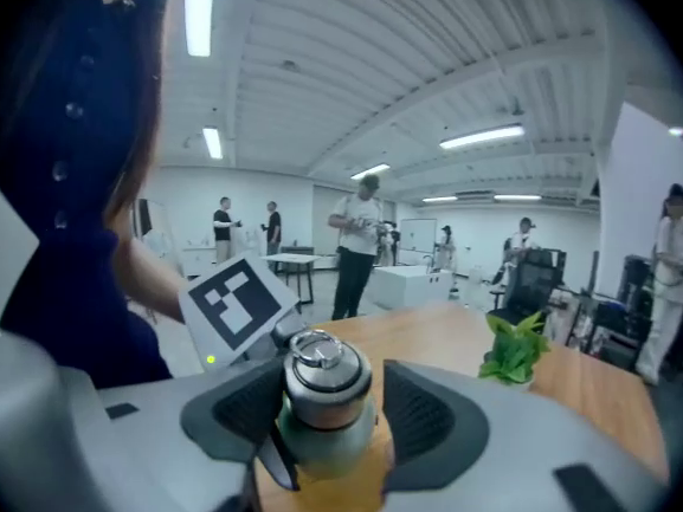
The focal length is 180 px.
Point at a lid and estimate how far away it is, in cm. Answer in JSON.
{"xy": [326, 365], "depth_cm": 8.4}
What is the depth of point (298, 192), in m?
4.37
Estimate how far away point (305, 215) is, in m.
4.55
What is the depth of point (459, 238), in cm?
465.5
